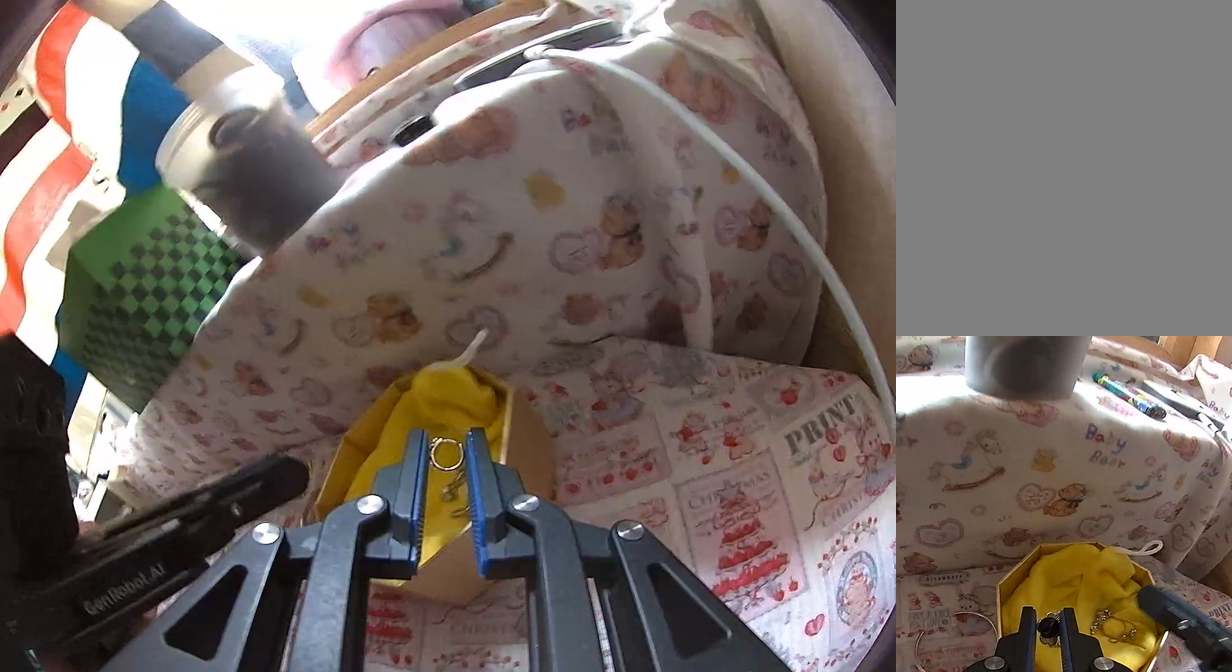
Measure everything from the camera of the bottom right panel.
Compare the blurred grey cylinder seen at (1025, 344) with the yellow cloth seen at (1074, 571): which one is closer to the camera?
blurred grey cylinder
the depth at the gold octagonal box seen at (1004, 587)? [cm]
16.3
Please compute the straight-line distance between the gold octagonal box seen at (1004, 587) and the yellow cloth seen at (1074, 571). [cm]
5.9
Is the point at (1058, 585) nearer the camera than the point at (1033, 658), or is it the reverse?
point at (1033, 658)
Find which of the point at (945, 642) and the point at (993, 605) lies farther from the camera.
point at (993, 605)
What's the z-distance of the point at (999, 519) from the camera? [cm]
17.7
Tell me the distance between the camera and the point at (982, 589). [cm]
19.1
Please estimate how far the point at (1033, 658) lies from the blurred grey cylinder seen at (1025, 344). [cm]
15.0
